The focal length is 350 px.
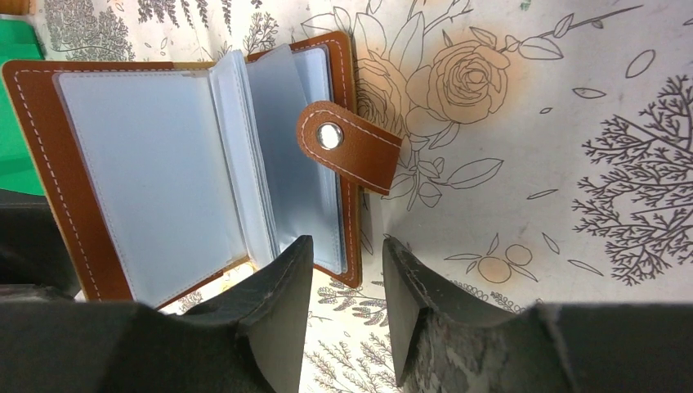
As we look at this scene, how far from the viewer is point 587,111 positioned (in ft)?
0.325

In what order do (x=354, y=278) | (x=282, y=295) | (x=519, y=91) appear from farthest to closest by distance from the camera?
(x=354, y=278), (x=519, y=91), (x=282, y=295)

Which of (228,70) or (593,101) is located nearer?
(593,101)

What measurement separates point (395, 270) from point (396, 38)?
8.0 cm

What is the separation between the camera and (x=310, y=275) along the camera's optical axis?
0.135 m

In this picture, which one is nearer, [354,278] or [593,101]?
[593,101]

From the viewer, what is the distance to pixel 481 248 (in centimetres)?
12.9

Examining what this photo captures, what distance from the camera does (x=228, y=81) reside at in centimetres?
13.2

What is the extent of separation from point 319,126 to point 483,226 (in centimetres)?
6.8

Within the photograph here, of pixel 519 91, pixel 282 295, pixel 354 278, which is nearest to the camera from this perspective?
pixel 282 295

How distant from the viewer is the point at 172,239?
14.6 centimetres

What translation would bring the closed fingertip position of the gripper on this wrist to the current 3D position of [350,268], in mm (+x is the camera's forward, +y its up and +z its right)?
(4, -11, 1)

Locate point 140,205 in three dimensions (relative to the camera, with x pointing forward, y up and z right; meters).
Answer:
(0.137, -0.002, -0.081)

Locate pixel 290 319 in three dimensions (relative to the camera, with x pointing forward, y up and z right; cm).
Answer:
(9.3, -3.1, -1.6)

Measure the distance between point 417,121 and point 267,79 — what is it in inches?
2.44

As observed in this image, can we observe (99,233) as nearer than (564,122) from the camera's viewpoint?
No

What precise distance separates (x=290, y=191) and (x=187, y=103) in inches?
2.16

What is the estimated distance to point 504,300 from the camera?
13.0cm

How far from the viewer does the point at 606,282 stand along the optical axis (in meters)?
0.109

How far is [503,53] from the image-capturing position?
0.349ft

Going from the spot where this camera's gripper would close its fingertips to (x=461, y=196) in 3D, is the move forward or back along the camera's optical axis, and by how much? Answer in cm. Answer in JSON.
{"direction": "back", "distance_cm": 2.2}

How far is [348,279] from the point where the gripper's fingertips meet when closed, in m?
0.019

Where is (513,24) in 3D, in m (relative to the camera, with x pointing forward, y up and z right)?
(0.103, 0.051, 0.048)

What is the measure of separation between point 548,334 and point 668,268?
98mm

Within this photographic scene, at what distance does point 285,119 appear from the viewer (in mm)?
142

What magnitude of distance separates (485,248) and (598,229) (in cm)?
3.5

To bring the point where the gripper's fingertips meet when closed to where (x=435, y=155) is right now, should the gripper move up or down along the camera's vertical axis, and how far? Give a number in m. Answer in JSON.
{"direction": "up", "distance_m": 0.034}
